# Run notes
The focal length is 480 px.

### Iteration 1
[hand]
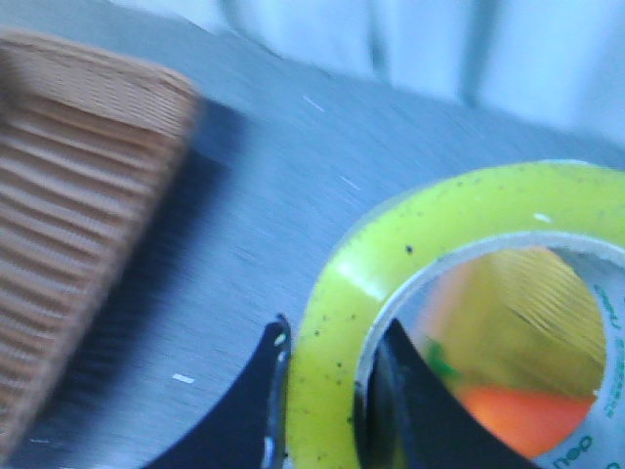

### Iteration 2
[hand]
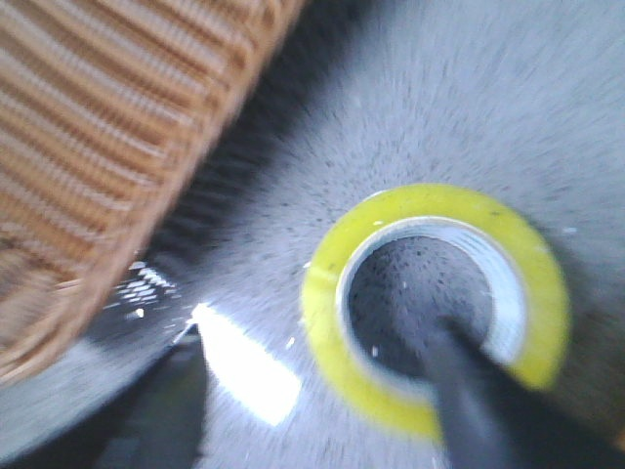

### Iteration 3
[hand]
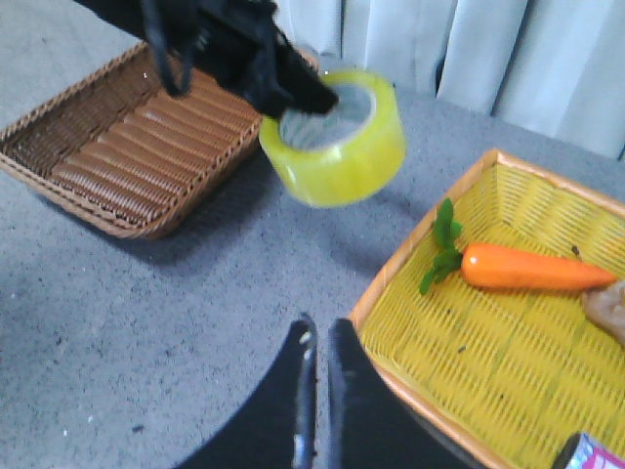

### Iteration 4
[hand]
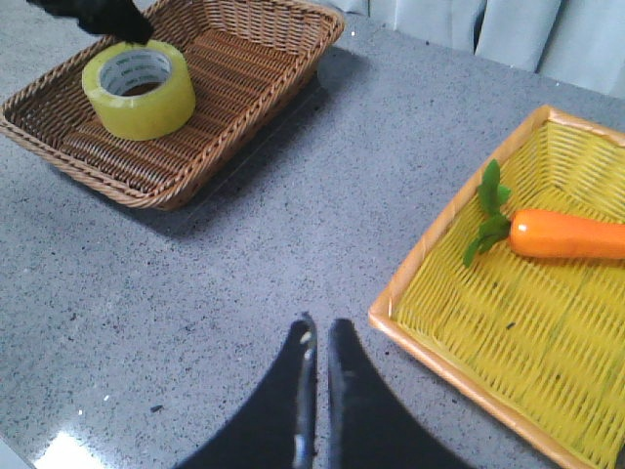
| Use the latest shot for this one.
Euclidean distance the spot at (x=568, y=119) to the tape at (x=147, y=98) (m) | 0.411 |
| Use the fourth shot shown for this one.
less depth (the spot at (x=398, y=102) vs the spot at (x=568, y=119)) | spot at (x=568, y=119) |
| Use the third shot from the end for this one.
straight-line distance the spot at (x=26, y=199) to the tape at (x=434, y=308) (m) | 0.239 |
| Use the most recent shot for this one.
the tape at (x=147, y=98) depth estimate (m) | 0.495 |
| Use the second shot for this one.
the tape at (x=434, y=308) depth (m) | 0.257 |
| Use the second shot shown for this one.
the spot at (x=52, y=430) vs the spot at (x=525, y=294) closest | spot at (x=525, y=294) |
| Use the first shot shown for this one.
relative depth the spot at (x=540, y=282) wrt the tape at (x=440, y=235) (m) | 0.257 |
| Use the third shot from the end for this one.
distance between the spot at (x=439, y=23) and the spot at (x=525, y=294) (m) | 0.164 |
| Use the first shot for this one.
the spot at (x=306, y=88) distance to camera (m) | 0.490 |
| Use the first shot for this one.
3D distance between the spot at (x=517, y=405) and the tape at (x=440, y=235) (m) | 0.267 |
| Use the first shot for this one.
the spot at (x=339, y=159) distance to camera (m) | 0.450 |
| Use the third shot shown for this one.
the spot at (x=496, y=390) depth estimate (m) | 0.407 |
